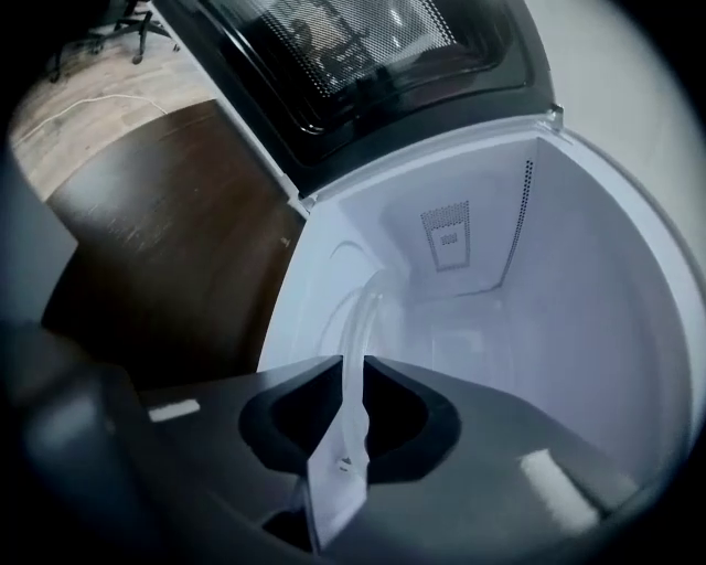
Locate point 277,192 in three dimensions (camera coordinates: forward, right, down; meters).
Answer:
(0.154, -0.081, -0.089)

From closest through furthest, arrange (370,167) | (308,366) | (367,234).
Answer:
(308,366) < (370,167) < (367,234)

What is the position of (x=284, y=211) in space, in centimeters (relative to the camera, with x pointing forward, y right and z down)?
(15.9, -7.4, -6.9)

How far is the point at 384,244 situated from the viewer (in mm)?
187

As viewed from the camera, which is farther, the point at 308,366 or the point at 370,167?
the point at 370,167

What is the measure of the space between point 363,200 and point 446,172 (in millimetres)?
70

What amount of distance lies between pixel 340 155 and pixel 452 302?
11.43 inches

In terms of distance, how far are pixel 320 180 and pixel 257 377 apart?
6.00 inches

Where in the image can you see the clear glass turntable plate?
(357,321)

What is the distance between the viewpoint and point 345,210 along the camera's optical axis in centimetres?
14.8

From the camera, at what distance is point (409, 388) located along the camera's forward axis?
0.201 ft

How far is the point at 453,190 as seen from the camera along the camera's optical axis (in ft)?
0.400

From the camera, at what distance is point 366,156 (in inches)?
4.47

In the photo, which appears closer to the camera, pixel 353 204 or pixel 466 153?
pixel 466 153

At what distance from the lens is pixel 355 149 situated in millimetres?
112

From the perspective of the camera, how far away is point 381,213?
0.149m

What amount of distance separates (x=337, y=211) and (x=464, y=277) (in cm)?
22.2

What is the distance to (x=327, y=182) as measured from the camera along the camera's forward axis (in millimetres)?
135
